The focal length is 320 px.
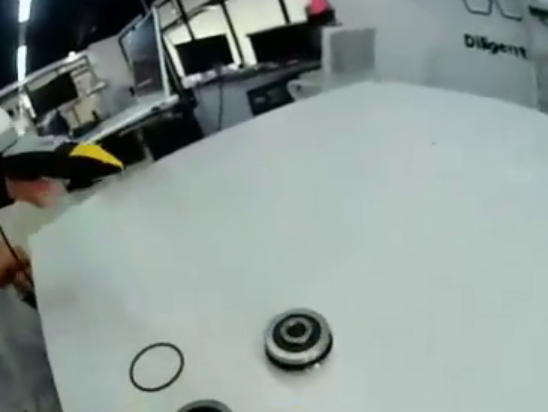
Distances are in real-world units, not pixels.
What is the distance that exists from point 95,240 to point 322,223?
0.308 m

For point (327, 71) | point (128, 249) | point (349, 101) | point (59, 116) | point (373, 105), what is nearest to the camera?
point (128, 249)

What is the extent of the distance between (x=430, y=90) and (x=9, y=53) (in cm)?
495.6

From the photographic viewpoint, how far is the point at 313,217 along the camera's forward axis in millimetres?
336

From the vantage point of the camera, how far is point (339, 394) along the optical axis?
161 mm

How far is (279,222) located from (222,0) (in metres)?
4.146

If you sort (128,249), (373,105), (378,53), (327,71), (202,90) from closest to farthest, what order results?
(128,249), (373,105), (327,71), (378,53), (202,90)

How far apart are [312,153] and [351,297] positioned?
318 millimetres

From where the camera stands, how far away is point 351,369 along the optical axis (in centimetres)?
17.5

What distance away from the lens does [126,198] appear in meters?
0.504

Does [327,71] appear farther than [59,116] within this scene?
No

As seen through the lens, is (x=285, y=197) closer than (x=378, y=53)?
Yes

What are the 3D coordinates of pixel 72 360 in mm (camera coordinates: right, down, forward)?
(-167, 128, 203)

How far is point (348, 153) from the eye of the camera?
0.483 metres

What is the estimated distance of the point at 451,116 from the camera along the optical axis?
2.013 feet

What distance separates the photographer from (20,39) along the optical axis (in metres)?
2.824

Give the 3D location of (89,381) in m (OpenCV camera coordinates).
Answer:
(-0.138, 0.133, 0.184)

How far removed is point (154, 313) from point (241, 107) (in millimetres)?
2072

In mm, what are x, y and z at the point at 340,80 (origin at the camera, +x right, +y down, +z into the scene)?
(396, -704, 1651)

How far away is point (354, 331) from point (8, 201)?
1.149 ft

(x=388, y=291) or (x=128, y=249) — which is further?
(x=128, y=249)

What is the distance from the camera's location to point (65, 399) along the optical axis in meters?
0.167

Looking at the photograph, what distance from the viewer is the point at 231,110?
2152 millimetres
